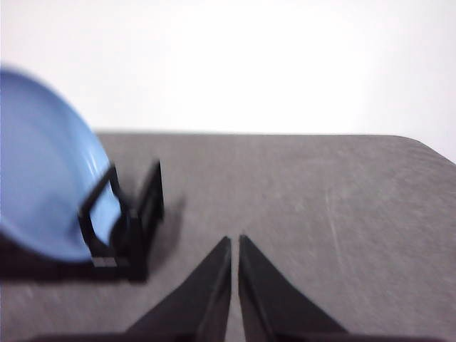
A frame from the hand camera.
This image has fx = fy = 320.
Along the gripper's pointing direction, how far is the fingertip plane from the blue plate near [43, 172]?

Around 21.1 cm

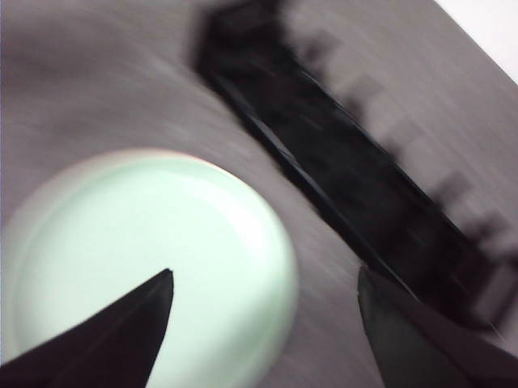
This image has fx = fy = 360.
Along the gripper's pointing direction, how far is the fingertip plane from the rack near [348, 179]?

Around 25.1 cm

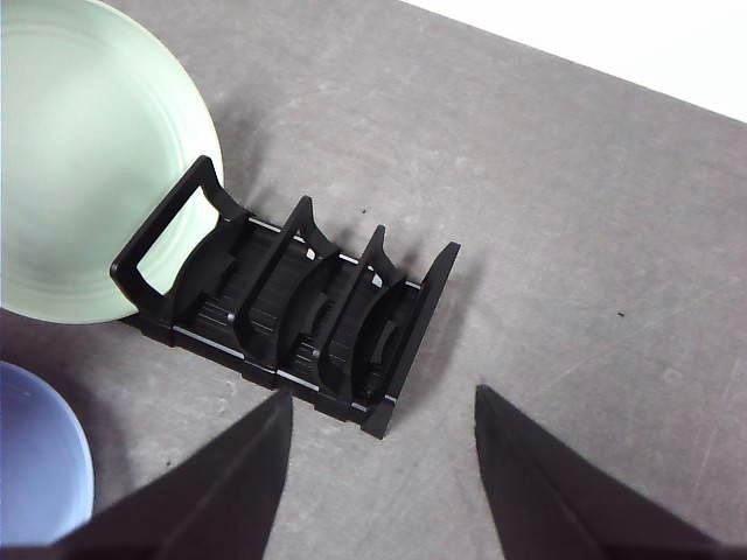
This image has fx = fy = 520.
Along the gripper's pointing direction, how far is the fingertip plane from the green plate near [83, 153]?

Around 25.0 cm

